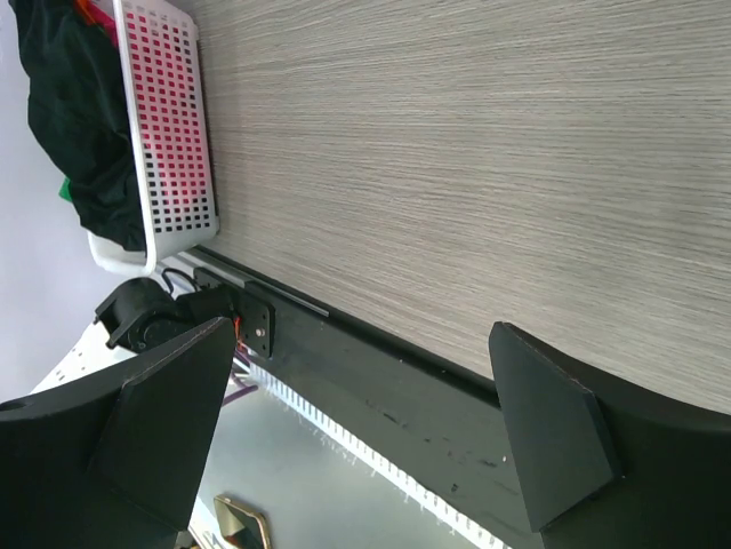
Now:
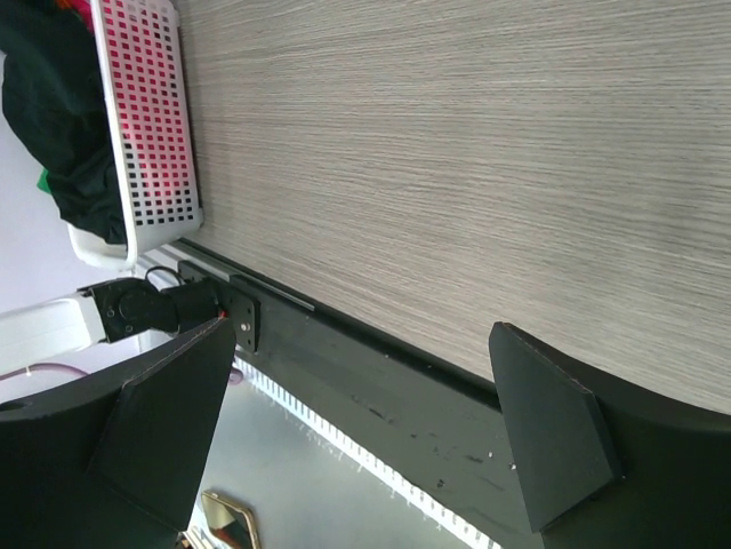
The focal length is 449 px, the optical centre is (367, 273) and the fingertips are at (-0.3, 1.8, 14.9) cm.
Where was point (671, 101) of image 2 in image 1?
[683, 111]
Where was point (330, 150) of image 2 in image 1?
[346, 159]
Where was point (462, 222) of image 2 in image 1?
[476, 229]
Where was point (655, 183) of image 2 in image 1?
[667, 190]
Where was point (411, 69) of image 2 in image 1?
[426, 80]
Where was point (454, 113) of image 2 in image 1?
[468, 123]
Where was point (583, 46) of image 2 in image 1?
[595, 58]
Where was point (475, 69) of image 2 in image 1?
[489, 80]
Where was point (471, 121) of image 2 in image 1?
[485, 131]
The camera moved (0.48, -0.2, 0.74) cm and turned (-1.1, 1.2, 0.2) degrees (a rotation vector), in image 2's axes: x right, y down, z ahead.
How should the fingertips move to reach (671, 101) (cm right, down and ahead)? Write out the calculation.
Match in image 1: (683, 111)
Lens distortion: small
With the camera's turn undone = (683, 111) rotated by (1.1, -1.2, -0.2) degrees = (671, 103)
Disparity in y = 103 - 101 = 2 px, too small to triangulate
Depth by eye: about 21.5 cm
Right of the camera: about 14.8 cm
Down from the camera: about -8.3 cm
From the fingertips = (right, down, depth) - fingertips = (14.8, -8.3, 21.5) - (-0.3, 1.8, 14.9) = (15.1, -10.1, 6.6) cm
Between the fingers? no
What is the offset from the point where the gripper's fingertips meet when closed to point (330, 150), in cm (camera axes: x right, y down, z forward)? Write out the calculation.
Match in image 1: (346, 159)
Lens distortion: small
With the camera's turn undone = (346, 159) rotated by (1.1, -1.2, -0.2) degrees = (336, 150)
Disparity in x = 336 - 330 = 6 px, too small to triangulate
Depth by eye: about 38.7 cm
Right of the camera = (x - centre x) * depth / focal length = (330 - 367) * 38.7 / 449 = -3.2 cm
Down from the camera = (y - centre y) * depth / focal length = (150 - 273) * 38.7 / 449 = -10.6 cm
From the fingertips = (right, down, depth) - fingertips = (-3.2, -10.6, 38.7) - (-0.3, 1.8, 14.9) = (-2.9, -12.4, 23.8) cm
Between the fingers? no
